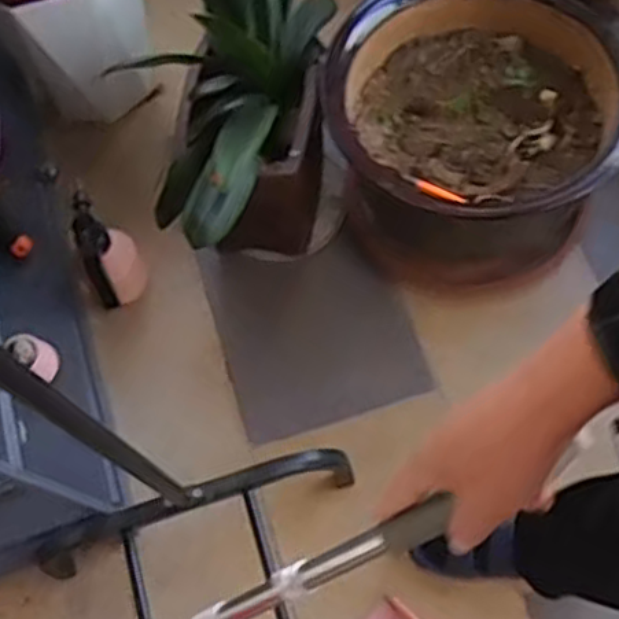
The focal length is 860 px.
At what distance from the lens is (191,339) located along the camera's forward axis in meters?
1.34

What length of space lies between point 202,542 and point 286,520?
4.77 inches

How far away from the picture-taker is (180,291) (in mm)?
1348

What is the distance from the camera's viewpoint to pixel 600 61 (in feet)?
4.03

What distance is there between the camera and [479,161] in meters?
1.26

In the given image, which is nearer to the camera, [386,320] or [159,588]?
[159,588]

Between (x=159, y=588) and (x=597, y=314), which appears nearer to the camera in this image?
(x=597, y=314)

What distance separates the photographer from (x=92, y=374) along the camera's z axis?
4.210 feet

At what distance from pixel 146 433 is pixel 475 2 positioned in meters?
0.79

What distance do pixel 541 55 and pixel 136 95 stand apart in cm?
69.1

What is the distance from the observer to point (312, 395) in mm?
1292

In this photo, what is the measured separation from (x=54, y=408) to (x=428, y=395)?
0.72 meters

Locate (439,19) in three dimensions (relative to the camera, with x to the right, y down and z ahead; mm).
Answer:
(195, -432, 1273)

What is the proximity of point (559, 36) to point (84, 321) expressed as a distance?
815 mm

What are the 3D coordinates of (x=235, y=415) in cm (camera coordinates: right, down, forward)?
(-11.2, 15.9, 131.5)

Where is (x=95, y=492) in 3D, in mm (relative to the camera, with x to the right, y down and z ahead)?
(-278, 237, 1131)

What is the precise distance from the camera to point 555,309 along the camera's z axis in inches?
52.73

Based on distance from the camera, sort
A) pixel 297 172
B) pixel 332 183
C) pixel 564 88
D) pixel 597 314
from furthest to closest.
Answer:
pixel 332 183 → pixel 564 88 → pixel 297 172 → pixel 597 314

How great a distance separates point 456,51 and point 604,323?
0.99 m

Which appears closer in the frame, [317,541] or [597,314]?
[597,314]

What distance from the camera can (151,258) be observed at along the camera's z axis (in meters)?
1.33

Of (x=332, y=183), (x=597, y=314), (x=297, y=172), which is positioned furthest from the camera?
(x=332, y=183)

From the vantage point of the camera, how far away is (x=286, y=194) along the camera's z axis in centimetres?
116.9
